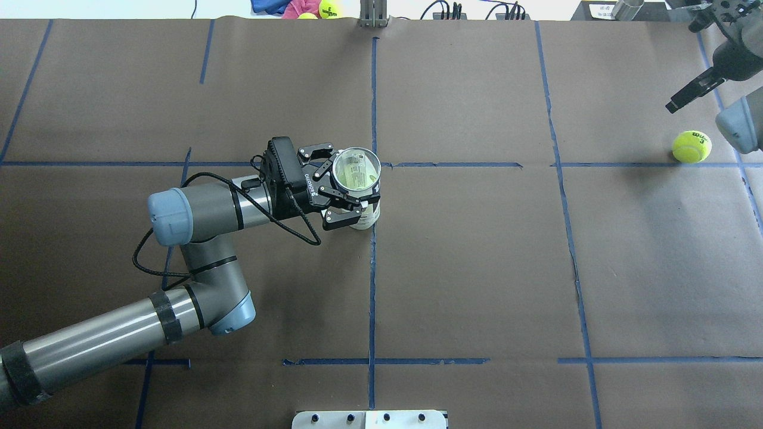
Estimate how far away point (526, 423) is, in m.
0.721
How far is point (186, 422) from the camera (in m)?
0.715
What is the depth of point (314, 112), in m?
0.940
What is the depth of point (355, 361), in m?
0.758
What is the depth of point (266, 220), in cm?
60.8
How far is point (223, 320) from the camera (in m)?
0.642
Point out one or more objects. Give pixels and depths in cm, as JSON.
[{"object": "pink cloth in background", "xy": [296, 8], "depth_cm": 116.1}, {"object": "blue cloth in background", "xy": [259, 7], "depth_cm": 117.6}, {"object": "background black cables", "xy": [456, 13], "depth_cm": 110.7}, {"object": "background yellow tennis ball", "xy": [327, 9], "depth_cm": 112.0}, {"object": "grey metal post", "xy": [373, 13], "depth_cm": 99.0}]
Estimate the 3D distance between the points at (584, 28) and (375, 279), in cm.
81.0
